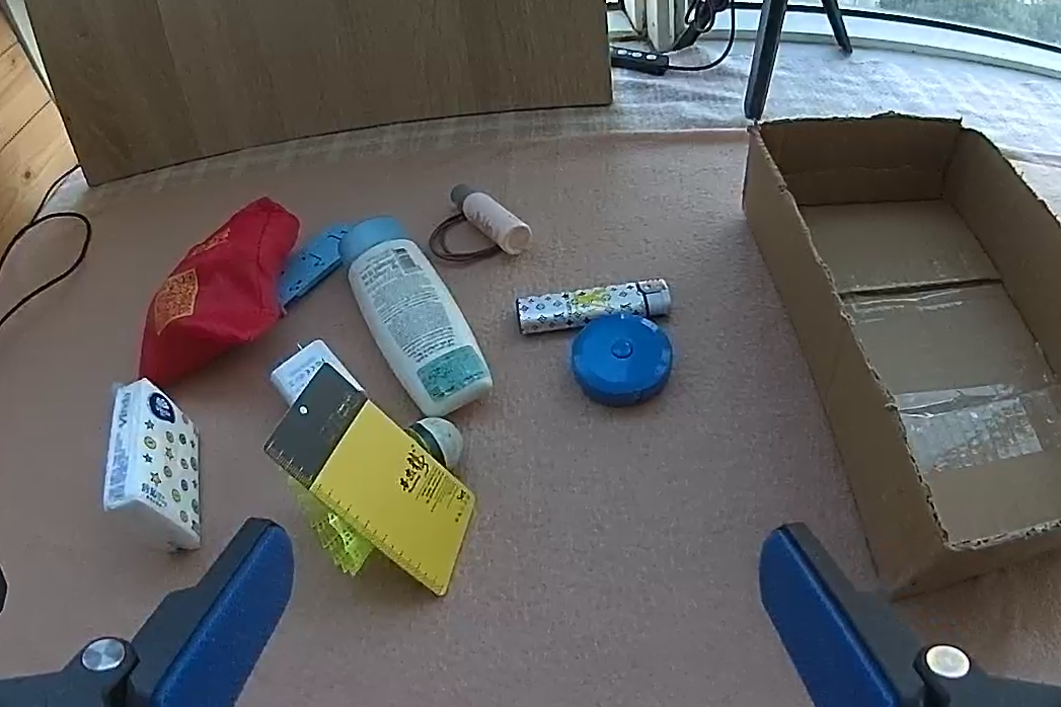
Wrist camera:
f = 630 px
Moving the cardboard box at pixel (995, 408) horizontally to reach the blue round lid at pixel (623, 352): right or left?
Left.
Quick check: is the blue round lid too wide for fingers that open to 0.1 meters?
No.
